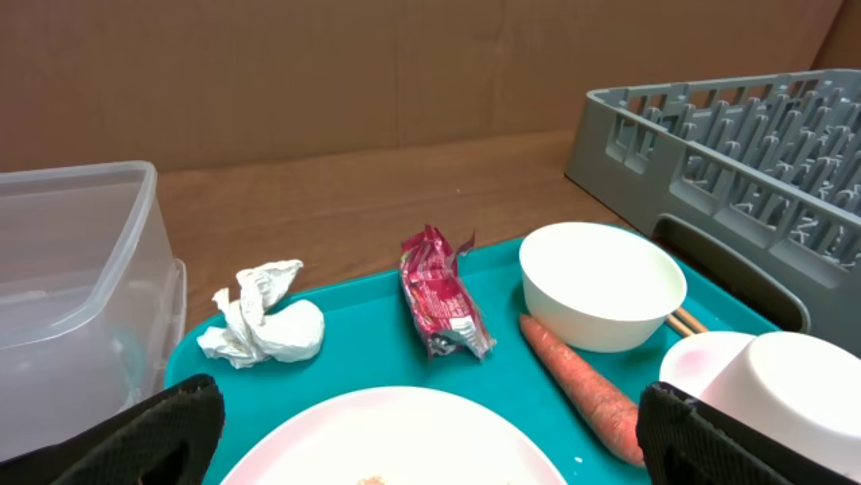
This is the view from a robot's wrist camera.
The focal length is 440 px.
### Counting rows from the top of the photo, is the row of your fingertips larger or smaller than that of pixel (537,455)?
Smaller

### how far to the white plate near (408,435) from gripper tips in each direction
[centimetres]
Left 1.3 cm; down 13.7 cm; forward 10.5 cm

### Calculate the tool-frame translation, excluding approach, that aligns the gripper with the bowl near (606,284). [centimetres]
Right 14.2 cm; down 11.4 cm

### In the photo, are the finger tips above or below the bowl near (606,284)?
Below

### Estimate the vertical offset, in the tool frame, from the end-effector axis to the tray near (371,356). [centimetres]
Down 13.7 cm

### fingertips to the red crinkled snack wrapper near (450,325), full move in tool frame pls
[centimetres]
Right 1.4 cm; down 12.3 cm; forward 19.2 cm

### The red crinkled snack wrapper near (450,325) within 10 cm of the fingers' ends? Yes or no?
No

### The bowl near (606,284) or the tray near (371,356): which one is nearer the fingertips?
The tray

